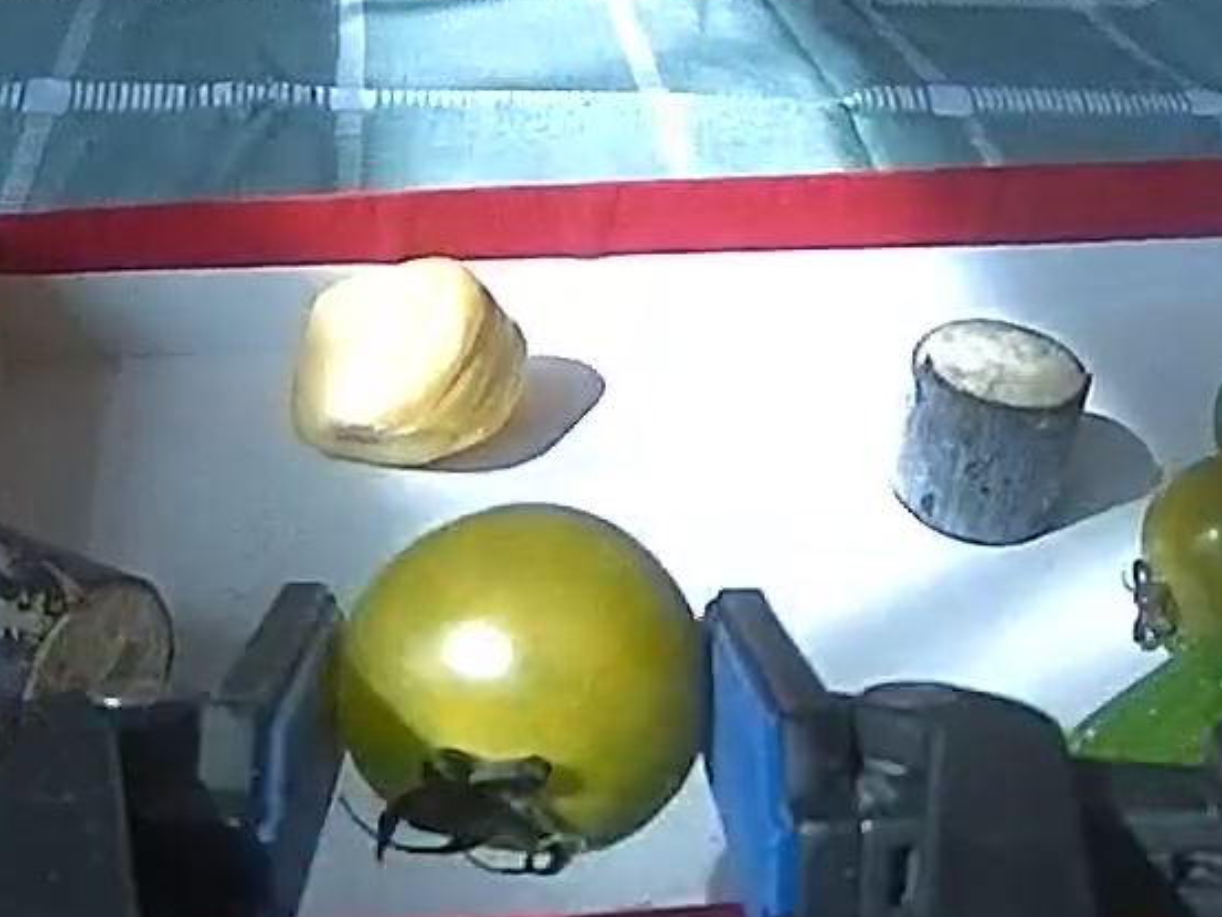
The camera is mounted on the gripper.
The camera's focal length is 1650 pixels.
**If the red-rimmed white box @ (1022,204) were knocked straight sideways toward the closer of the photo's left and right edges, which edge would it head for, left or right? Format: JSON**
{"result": "right"}

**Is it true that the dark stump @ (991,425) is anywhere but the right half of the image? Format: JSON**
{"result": "no"}

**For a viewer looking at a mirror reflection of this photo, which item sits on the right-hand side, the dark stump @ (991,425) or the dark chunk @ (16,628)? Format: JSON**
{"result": "the dark chunk"}

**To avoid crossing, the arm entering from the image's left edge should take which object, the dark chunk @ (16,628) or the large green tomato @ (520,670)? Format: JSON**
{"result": "the dark chunk"}

